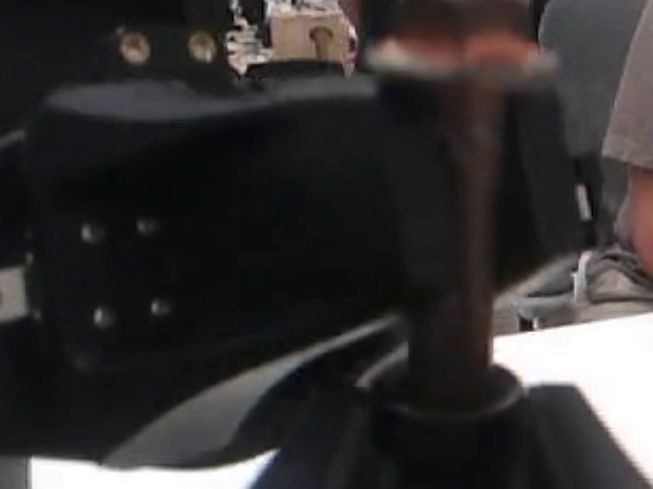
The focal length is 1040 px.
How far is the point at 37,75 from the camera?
0.219 metres

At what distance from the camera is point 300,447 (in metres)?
0.100

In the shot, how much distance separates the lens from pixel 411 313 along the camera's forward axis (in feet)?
0.378

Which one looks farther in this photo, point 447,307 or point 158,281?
point 158,281

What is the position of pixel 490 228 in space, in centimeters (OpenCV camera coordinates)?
(1.8, -0.2, 11.5)

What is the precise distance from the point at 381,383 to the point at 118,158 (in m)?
0.060

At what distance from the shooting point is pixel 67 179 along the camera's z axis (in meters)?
0.162

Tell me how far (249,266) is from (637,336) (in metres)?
0.682

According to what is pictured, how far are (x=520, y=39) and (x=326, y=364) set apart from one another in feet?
0.219

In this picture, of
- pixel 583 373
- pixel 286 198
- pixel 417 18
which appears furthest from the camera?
pixel 583 373

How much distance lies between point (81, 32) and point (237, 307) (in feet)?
0.316

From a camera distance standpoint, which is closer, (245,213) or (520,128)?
(520,128)

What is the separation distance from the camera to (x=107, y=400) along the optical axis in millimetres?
161

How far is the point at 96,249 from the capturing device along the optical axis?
0.164 metres

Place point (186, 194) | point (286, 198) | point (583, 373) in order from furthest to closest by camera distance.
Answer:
1. point (583, 373)
2. point (186, 194)
3. point (286, 198)

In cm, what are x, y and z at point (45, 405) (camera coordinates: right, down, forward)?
(-4.4, 2.5, 17.6)

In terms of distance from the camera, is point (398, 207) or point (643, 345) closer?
point (398, 207)

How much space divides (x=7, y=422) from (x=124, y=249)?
34 mm

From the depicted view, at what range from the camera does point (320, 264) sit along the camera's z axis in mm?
129

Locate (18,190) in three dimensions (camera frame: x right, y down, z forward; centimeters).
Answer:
(-5.0, -0.9, 17.8)

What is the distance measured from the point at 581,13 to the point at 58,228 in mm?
1052

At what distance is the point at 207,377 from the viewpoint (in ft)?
0.483

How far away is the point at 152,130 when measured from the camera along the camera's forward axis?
0.487ft
